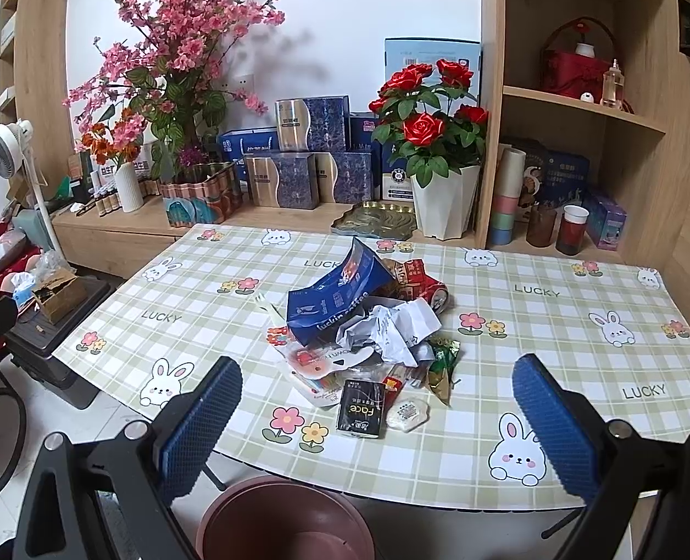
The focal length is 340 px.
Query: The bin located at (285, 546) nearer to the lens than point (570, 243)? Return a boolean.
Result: true
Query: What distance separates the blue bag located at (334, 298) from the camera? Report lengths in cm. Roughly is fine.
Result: 46 centimeters
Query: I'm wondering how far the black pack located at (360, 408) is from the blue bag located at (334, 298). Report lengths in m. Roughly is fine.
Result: 0.15 meters
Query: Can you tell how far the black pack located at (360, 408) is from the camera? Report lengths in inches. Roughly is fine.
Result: 14 inches
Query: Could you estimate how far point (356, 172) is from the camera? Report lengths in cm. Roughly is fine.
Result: 95 centimeters
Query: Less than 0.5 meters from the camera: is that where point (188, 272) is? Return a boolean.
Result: false
